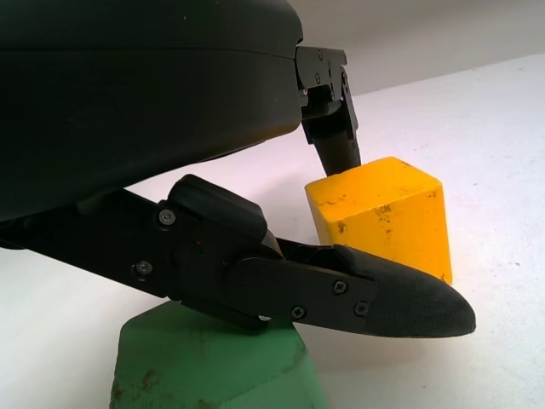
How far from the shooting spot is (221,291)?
0.08m
